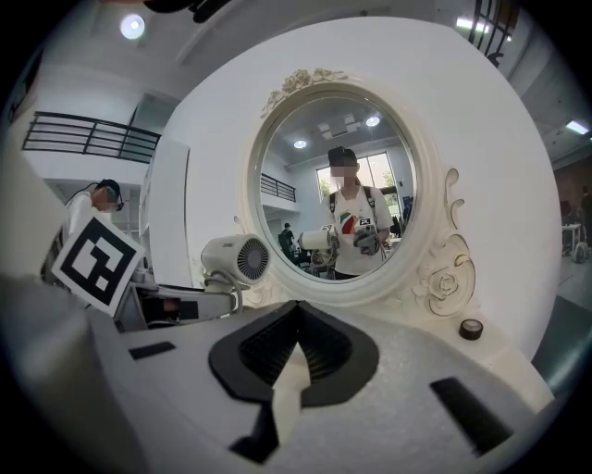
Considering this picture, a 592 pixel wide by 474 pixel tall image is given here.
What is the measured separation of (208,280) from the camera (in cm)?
16.3

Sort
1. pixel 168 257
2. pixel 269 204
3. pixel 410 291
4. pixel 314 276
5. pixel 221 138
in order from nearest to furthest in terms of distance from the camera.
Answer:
pixel 410 291, pixel 314 276, pixel 269 204, pixel 221 138, pixel 168 257

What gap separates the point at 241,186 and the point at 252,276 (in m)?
0.368

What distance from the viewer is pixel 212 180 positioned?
1.972 feet

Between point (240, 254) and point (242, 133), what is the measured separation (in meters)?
0.560

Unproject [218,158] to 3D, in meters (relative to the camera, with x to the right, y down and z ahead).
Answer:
(-0.385, -0.365, 0.574)

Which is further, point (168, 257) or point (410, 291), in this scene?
point (168, 257)

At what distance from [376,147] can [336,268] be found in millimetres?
322

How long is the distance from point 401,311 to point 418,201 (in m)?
0.238

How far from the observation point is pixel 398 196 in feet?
0.868

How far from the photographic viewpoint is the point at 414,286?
0.229 metres

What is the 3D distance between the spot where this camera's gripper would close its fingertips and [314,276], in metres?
0.276

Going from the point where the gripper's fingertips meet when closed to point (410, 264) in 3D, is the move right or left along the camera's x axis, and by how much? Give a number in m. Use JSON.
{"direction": "right", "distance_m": 0.230}

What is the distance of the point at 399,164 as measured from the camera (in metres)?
0.257

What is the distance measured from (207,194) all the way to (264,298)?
1.890 feet

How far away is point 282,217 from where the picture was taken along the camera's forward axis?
423mm

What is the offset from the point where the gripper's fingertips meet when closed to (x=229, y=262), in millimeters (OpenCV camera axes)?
(-74, -19, 47)

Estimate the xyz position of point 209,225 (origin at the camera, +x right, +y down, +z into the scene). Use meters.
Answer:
(-0.430, -0.041, 0.609)

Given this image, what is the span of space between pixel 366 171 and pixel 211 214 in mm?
655

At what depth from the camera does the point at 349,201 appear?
327 mm

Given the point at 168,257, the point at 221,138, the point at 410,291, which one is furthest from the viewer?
the point at 168,257

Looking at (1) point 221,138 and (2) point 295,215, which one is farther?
(1) point 221,138

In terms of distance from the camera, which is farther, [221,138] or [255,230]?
[221,138]

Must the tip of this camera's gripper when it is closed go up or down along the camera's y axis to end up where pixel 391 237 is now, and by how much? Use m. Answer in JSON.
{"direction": "up", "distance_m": 0.045}

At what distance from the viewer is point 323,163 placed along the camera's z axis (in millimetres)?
358

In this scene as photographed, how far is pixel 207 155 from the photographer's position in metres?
0.649

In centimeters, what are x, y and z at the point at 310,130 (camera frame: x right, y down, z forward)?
(3.8, -31.9, 36.9)
